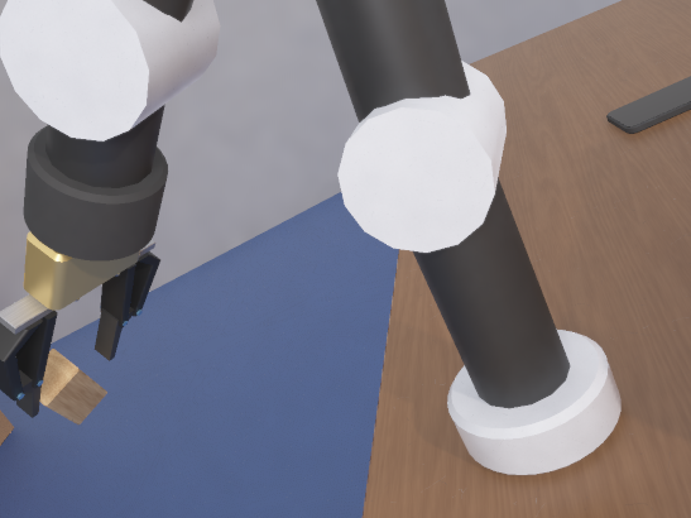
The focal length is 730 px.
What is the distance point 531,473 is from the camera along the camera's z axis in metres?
0.400

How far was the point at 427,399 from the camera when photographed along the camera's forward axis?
506mm

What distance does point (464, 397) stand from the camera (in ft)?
1.421

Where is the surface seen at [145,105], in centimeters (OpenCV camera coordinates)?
(-8.8, -6.8, 32.6)

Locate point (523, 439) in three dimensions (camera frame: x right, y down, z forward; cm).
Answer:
(9.5, 9.6, 38.9)

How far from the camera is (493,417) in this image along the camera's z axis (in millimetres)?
406

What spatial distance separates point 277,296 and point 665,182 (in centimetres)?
230.9

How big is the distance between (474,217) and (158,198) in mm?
177

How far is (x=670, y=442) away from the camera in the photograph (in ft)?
1.258

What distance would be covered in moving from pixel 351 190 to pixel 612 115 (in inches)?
20.85

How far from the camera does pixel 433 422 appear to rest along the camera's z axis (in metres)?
0.482

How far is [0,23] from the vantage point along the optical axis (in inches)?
12.72

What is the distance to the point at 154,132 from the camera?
0.381 metres

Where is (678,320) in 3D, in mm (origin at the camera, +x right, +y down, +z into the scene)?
(211, 39, 465)

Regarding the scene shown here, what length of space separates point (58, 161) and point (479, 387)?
258mm

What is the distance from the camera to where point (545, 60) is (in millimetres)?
1106
